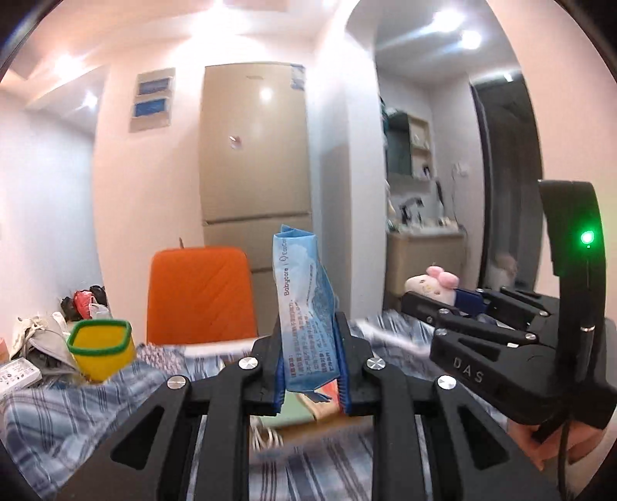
Tell me the distance from the viewpoint to point x=152, y=305. Give it in centimeters. Return JSON. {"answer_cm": 61}
Is the distance from the camera to point x=218, y=140 smaller than the distance from the camera to the wipes pack seen at x=304, y=312? Return JSON. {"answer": false}
In the actual world, the wipes pack seen at x=304, y=312 is how far from point x=152, y=305? Give it in centimeters. Return JSON. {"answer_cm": 72}
Looking at this photo, what's the depth of point x=373, y=138? Give it in centimeters. Return JSON. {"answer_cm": 122}
